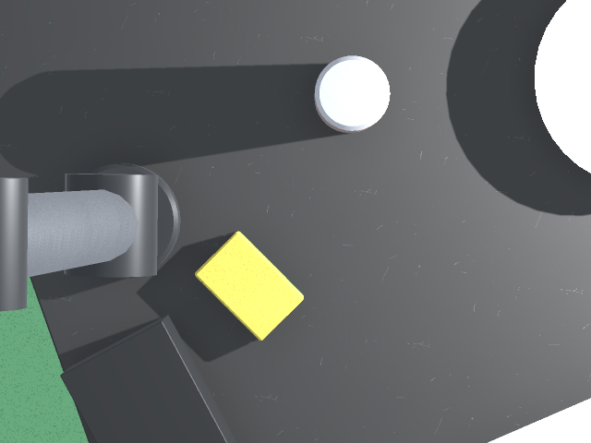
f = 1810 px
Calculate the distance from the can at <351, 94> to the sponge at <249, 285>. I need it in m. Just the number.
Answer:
0.22
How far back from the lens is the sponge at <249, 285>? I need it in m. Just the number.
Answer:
1.68
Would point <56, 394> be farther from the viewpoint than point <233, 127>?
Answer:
Yes.
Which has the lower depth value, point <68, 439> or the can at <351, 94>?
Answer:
can at <351, 94>
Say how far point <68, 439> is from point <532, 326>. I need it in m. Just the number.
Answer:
0.90
